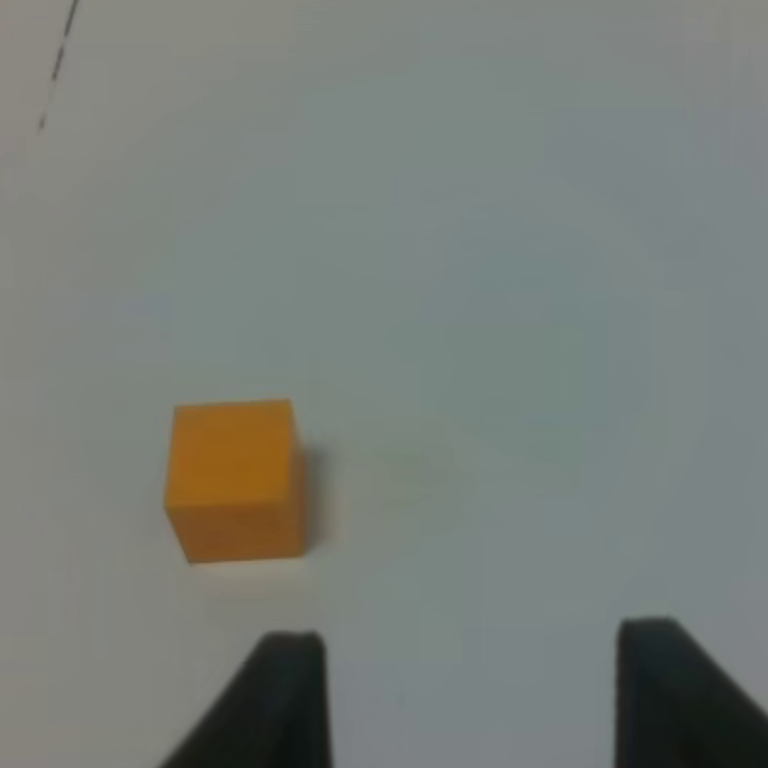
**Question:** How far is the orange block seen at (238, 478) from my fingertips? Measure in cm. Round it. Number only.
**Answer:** 26

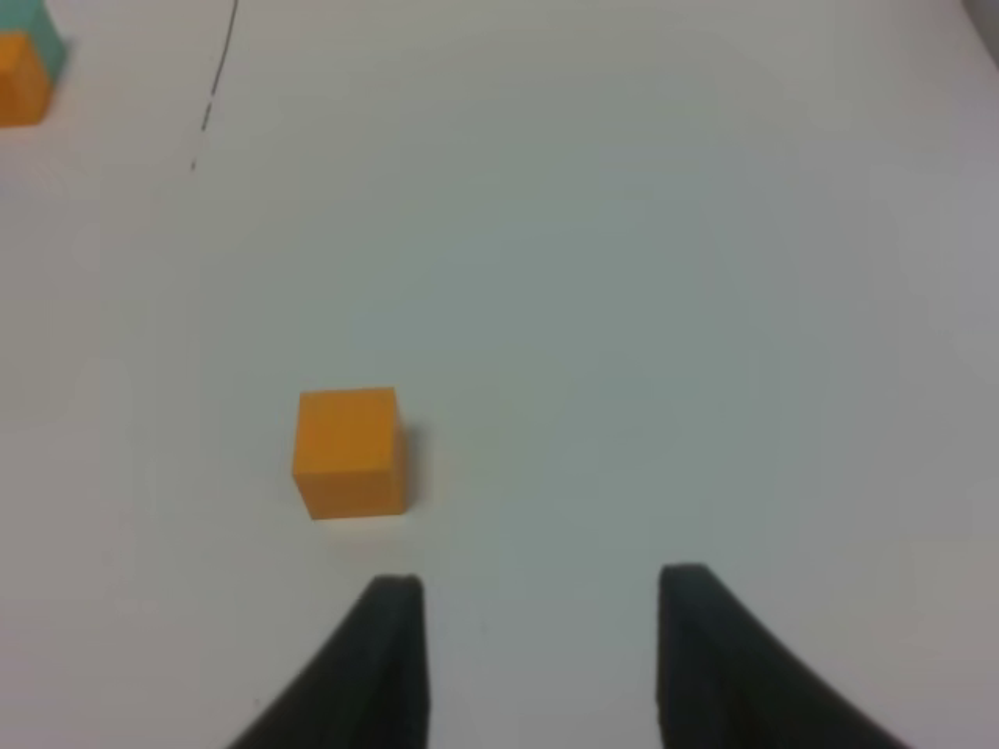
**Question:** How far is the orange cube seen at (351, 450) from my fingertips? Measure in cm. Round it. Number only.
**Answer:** 26

